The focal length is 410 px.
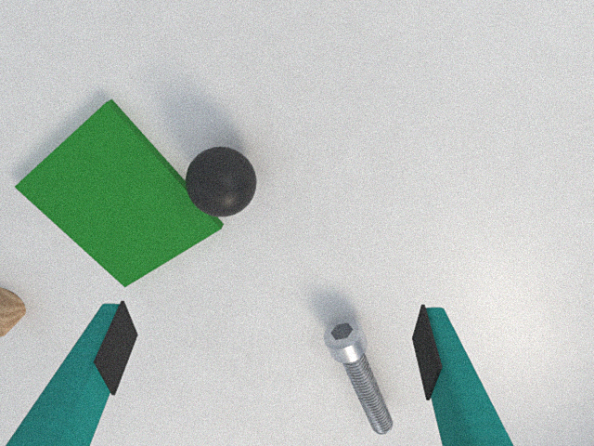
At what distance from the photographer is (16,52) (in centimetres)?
24.9

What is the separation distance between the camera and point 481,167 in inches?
9.78

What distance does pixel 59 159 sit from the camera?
0.277 meters

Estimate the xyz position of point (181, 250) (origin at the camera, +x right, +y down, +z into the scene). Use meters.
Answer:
(-0.085, 0.020, 0.304)

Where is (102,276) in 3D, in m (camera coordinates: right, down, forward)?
(-0.160, 0.044, 0.339)

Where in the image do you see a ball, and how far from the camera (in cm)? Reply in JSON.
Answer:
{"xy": [221, 181], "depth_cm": 23.2}

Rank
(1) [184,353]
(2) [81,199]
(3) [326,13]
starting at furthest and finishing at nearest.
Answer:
(1) [184,353]
(2) [81,199]
(3) [326,13]

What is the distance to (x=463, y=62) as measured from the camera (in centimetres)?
21.9

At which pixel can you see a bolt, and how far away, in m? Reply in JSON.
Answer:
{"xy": [351, 352], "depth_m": 0.304}

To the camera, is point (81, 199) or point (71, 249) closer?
point (81, 199)

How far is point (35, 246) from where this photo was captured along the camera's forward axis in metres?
0.332

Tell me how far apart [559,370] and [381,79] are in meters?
0.271

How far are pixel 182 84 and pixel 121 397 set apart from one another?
34.0 cm

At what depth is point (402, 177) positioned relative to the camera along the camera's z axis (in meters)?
0.259

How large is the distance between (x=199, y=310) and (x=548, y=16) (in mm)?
305

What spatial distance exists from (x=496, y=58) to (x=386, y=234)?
0.123 meters

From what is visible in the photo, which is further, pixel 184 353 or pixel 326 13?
pixel 184 353

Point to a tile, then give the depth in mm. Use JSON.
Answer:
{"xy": [117, 197], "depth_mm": 287}

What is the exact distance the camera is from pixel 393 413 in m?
0.382

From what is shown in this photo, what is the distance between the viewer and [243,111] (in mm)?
250
